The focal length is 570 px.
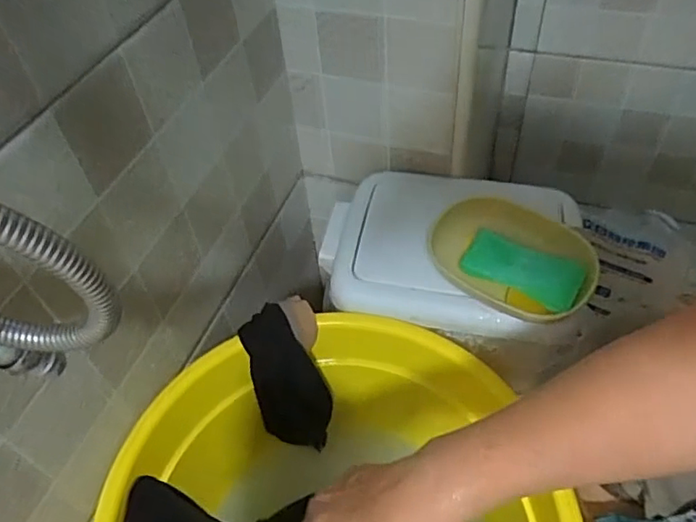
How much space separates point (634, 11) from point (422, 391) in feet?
2.138

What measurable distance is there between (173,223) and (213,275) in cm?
8.6

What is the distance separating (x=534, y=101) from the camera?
965 millimetres

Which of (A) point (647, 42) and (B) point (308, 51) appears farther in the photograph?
(A) point (647, 42)

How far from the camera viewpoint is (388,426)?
2.010ft

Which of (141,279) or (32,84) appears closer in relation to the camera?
(32,84)

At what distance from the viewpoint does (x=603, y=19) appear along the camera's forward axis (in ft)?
2.799

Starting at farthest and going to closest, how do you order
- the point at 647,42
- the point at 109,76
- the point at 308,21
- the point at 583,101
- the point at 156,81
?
the point at 583,101 > the point at 647,42 > the point at 308,21 > the point at 156,81 > the point at 109,76

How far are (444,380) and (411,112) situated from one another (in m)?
0.282

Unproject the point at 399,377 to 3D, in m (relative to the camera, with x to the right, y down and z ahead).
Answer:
(0.052, 0.118, 0.579)

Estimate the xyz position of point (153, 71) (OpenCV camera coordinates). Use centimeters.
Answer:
(-14.5, -14.1, 42.6)

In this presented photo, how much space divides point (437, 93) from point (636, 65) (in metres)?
0.484

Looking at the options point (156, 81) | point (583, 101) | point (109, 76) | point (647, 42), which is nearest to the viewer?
point (109, 76)

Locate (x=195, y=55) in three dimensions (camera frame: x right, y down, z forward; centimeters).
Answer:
(-12.6, -16.9, 47.2)

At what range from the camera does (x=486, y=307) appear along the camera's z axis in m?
0.531

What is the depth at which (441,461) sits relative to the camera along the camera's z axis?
1.038 ft

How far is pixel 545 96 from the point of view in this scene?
95.5 centimetres

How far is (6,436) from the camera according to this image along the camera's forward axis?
0.378 meters

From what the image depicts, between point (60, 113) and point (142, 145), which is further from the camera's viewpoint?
point (142, 145)

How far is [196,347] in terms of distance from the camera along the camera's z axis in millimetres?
580

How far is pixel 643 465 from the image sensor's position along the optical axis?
1.032ft

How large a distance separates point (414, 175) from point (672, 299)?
0.381 m

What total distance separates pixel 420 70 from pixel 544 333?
0.280m
